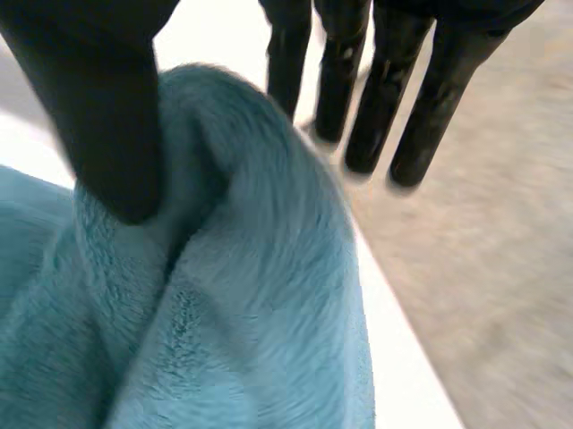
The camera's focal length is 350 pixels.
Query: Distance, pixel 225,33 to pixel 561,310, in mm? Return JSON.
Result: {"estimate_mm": 691}
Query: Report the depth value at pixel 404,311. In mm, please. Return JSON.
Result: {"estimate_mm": 600}
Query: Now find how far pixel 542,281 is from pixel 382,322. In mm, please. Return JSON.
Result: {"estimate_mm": 230}
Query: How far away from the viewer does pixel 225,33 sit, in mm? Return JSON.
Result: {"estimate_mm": 646}
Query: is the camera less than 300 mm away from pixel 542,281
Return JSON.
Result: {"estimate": false}
